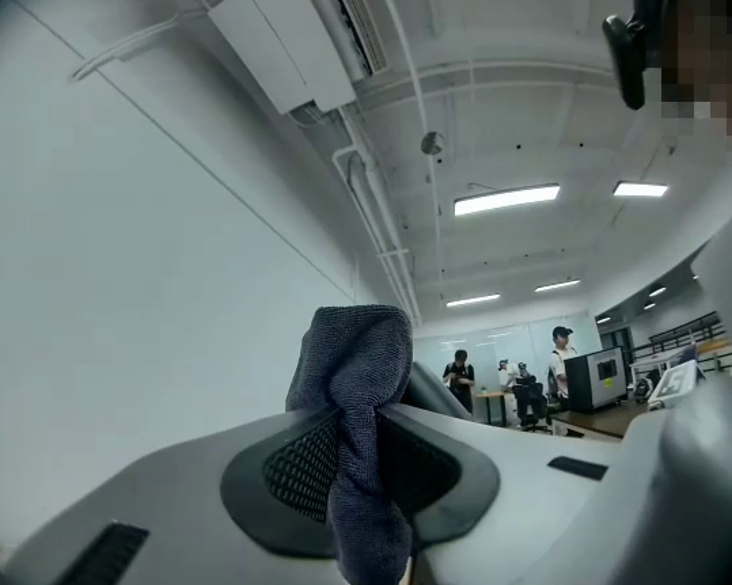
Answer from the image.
Along the viewing direction, how far away is pixel 514,278?

4.85m.

Where along the depth axis is pixel 442,273, counting from the camera?

4.89m.

what is the distance from camera to pixel 311,236 minus the distance to the cloth @ 356,387

1.59m.

How far apart, point to point, are the cloth @ 356,387 and pixel 436,173?

3.03m.

Tell me how far into the scene pixel 314,152 sits, measured from the camera.

1.85m.

which of pixel 288,285 and pixel 462,341 does the camera see from farther away

Pixel 462,341.

the depth at pixel 436,173?

2.46m.

